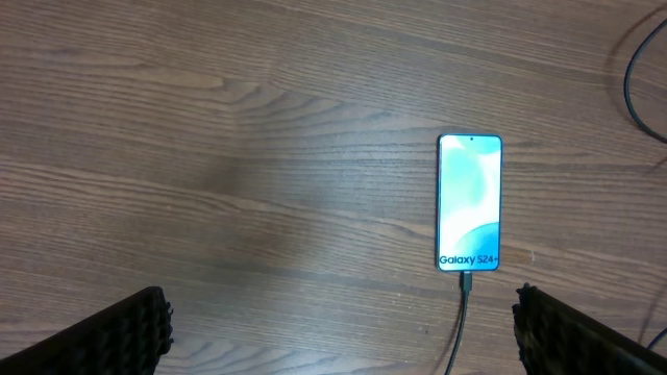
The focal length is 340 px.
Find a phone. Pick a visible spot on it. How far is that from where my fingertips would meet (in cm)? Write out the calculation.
Where the fingertips would meet: pixel (330, 307), depth ≈ 9.5 cm
Phone: pixel (469, 151), depth ≈ 38.6 cm
Ahead = object depth - fingertip depth = 38.6 - 9.5 = 29.1 cm
Right of the fingertips ≈ 15.5 cm
Down from the fingertips ≈ -7.5 cm
Distance = √(ahead² + right² + down²) = √(29.1² + 15.5² + (-7.5)²) = 33.8 cm
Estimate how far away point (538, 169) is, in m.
0.405
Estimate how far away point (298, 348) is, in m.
0.380
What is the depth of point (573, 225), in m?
0.412
